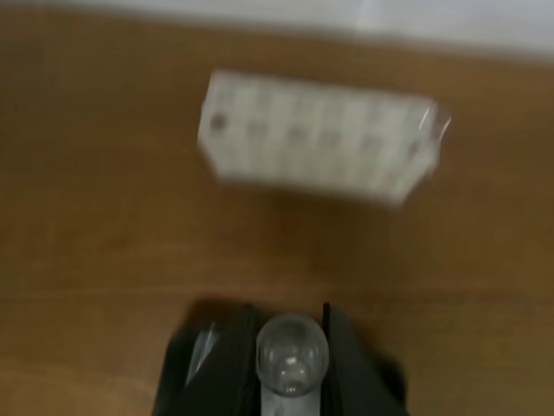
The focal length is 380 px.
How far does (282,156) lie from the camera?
1.071 ft

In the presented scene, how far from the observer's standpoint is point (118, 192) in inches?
14.93

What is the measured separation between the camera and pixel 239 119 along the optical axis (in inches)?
11.58

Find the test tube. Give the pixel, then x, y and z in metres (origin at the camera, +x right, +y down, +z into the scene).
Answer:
[291,354], at (0.003, 0.029, 0.076)

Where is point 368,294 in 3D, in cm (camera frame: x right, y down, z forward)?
(8.3, 7.8, 33.9)

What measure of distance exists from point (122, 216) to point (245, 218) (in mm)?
119

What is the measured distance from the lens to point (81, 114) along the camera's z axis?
0.41 metres

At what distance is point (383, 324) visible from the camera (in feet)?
1.08

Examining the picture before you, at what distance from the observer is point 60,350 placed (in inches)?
13.26

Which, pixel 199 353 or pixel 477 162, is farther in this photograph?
pixel 477 162

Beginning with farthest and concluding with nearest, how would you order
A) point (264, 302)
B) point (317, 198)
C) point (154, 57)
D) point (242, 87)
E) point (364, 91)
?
point (154, 57), point (364, 91), point (317, 198), point (264, 302), point (242, 87)

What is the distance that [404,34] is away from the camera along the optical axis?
15.99 inches

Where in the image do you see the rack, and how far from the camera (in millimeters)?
(320, 136), 289 millimeters

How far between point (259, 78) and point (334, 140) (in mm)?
162

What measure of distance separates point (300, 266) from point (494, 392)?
196 mm

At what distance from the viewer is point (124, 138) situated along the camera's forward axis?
0.40 m

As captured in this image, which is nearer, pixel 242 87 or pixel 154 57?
pixel 242 87

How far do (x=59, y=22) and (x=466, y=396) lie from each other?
571 millimetres

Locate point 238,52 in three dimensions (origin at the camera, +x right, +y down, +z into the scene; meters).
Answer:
(-0.042, -0.172, 0.420)
